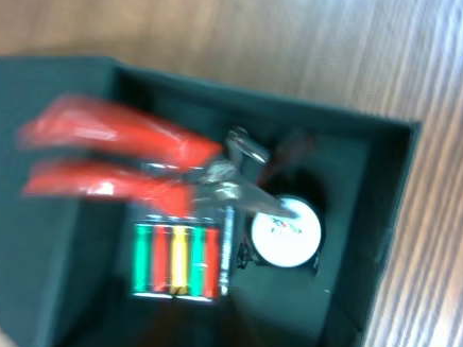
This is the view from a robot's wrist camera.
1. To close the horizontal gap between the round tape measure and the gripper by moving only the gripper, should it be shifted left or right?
right
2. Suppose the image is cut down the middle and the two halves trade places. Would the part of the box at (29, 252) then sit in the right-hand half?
yes
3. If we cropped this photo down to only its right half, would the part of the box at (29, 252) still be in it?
no
